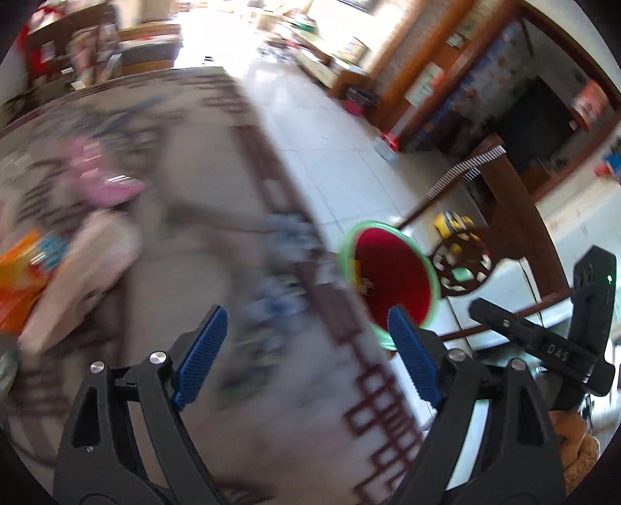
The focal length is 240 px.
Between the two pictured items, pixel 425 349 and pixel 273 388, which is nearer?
pixel 425 349

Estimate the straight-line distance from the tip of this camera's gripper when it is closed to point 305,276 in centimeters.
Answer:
14.2

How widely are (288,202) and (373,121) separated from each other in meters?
2.341

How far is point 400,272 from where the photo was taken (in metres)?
0.543

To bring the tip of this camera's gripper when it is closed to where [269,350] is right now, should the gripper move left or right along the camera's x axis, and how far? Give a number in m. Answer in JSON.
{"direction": "left", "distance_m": 0.039}

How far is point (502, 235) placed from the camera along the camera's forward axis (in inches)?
16.80

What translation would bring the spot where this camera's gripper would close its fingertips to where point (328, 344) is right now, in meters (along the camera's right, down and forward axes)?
(0.021, 0.074, 0.113)

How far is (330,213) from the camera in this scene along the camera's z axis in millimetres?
1398

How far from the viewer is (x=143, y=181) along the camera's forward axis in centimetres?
24.3

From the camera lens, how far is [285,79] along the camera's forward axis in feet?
6.897

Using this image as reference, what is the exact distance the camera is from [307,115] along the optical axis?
1842mm

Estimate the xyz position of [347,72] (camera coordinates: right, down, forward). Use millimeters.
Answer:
(400, -1766, 1969)

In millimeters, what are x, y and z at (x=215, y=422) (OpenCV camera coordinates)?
(-87, 165, 164)

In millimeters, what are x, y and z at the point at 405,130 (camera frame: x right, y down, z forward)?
(855, -1013, 1836)

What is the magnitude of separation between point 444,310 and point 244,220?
157.9cm

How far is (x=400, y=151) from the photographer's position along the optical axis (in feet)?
7.080

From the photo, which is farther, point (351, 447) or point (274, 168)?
point (274, 168)

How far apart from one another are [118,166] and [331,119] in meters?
2.055

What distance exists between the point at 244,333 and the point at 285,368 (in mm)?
53

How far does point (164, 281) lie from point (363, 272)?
0.498 m

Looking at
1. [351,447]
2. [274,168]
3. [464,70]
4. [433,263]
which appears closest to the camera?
[351,447]

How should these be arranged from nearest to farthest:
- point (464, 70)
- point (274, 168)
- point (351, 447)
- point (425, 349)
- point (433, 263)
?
1. point (425, 349)
2. point (351, 447)
3. point (274, 168)
4. point (433, 263)
5. point (464, 70)

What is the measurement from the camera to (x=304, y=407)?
0.660 feet

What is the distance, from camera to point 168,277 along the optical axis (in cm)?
21.1

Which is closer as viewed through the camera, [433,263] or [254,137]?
[254,137]

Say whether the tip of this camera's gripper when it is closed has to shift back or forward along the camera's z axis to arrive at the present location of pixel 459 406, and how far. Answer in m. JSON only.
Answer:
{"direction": "back", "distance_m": 0.083}
